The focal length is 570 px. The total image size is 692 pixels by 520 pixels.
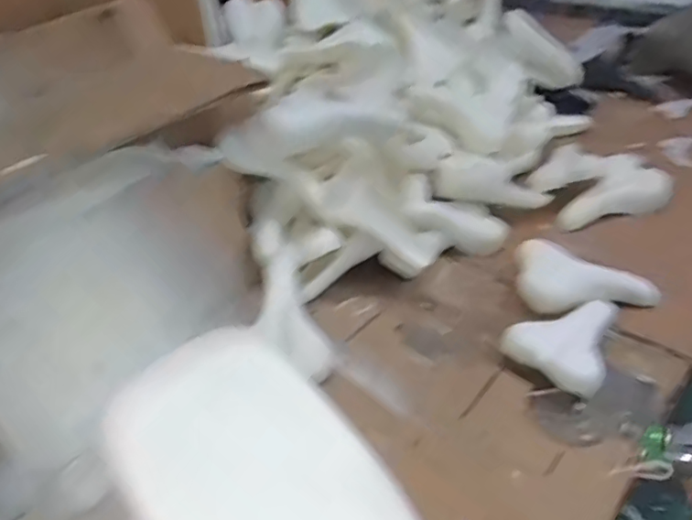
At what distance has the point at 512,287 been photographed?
44.26 inches

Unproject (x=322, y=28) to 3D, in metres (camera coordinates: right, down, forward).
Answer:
(-0.064, -0.636, 1.564)

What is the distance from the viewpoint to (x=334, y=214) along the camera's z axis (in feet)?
3.578

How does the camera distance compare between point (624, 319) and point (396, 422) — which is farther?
point (624, 319)

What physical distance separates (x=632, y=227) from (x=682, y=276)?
14.3 centimetres

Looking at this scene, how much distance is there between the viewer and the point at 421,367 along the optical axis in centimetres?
95.2

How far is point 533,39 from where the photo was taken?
59.11 inches

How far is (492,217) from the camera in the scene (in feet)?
4.041

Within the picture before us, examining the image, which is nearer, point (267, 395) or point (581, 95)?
point (267, 395)

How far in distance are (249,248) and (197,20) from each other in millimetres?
661

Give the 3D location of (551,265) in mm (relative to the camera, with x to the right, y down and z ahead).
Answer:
(403, 12, 1114)

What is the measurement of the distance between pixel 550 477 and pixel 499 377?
6.72 inches

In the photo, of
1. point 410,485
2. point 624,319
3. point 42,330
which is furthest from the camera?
point 624,319

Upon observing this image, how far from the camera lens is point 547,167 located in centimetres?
127.1

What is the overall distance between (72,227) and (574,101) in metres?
1.324

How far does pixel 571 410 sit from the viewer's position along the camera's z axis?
0.891 metres

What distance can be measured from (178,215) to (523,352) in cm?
62.0

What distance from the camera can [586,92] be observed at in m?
1.548

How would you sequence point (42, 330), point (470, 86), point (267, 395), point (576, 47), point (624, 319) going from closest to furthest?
point (267, 395)
point (42, 330)
point (624, 319)
point (470, 86)
point (576, 47)

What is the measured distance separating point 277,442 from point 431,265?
0.741 meters

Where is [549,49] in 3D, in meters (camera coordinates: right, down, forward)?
(0.534, -0.551, 1.492)

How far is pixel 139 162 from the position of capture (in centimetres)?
92.6
